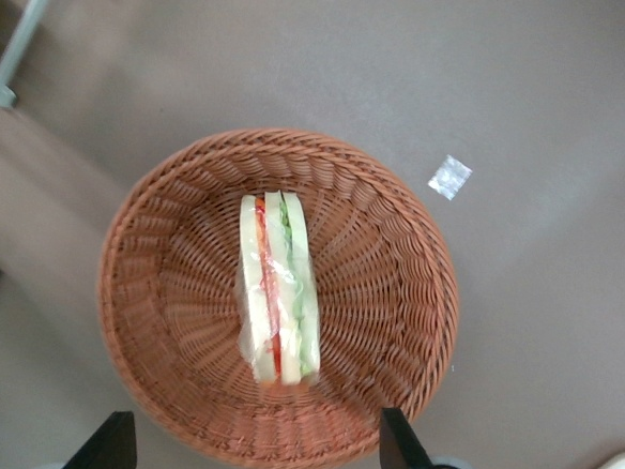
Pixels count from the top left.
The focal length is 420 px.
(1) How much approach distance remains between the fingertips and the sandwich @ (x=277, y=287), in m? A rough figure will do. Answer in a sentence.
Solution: Counting only the direction the gripper points, the sandwich @ (x=277, y=287) is ahead of the jaw tips by 0.12 meters.
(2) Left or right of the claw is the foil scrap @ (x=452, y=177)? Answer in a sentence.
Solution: In this image, the foil scrap @ (x=452, y=177) sits on the gripper's right.
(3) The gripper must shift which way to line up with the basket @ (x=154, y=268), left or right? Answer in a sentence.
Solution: The lateral correction needed for the basket @ (x=154, y=268) is to the left.
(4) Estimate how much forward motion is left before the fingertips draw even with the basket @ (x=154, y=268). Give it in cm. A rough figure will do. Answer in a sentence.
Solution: The approach depth from the fingertips to the basket @ (x=154, y=268) is about 21 centimeters.
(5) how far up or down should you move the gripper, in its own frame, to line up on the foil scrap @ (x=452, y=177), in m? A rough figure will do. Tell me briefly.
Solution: Go 0.09 meters up.
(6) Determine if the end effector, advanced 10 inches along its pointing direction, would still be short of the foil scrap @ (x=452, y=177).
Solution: no
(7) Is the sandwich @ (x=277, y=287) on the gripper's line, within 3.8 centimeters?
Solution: yes
